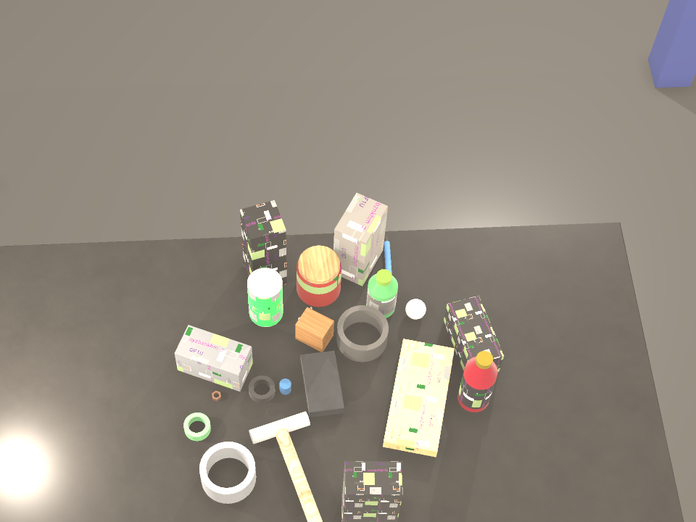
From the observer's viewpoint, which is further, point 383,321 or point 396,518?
point 383,321

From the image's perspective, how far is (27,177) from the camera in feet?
12.14

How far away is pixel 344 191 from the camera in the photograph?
371.3 centimetres

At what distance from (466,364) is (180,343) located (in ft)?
1.74

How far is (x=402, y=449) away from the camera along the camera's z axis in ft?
7.52

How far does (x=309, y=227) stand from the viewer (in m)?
3.64

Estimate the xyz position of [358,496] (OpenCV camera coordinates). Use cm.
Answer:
(1.8, 39.3, 208.5)

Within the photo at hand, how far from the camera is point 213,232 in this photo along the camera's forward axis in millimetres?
3624

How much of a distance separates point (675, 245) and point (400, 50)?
1.07 m

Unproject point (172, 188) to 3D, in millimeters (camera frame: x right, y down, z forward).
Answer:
(-520, -213, 3697)

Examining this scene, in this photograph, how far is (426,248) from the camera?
2529mm

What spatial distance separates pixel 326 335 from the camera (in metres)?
2.37

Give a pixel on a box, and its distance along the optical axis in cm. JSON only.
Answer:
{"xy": [360, 238], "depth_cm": 234.4}

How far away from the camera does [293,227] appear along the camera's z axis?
3643mm

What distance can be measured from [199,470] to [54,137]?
1.84 m

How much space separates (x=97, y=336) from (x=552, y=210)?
1.72 meters

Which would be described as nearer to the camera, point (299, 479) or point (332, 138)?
point (299, 479)

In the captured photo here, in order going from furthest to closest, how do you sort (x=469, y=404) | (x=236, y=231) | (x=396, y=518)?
(x=236, y=231), (x=469, y=404), (x=396, y=518)
